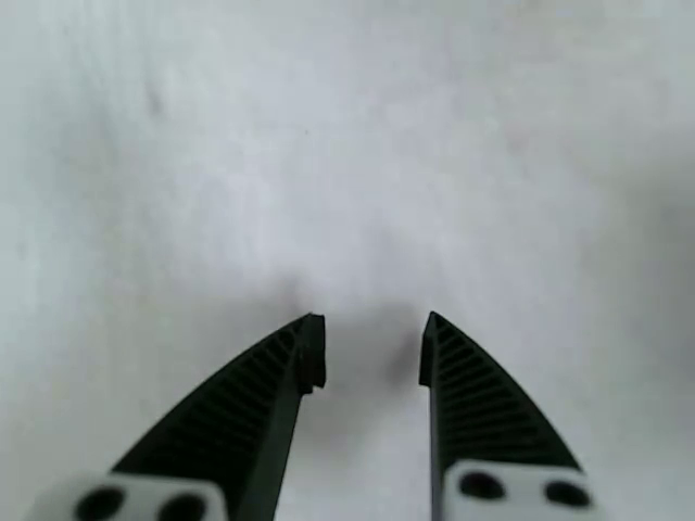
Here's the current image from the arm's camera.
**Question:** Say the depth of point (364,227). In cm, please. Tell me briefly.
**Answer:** The z-distance from the camera to point (364,227) is 13.7 cm.

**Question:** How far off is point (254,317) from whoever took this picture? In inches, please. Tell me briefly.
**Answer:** Point (254,317) sits 5.6 in from the camera.

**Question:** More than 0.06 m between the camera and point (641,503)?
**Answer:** Yes.

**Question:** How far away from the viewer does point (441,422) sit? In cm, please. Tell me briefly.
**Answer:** In this image, the depth of point (441,422) is roughly 9.1 cm.

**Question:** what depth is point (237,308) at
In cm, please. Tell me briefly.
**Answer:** Point (237,308) appears at a camera distance of 14.4 cm.

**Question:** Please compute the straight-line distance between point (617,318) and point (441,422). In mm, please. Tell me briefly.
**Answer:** The straight-line distance between point (617,318) and point (441,422) is 62 mm.

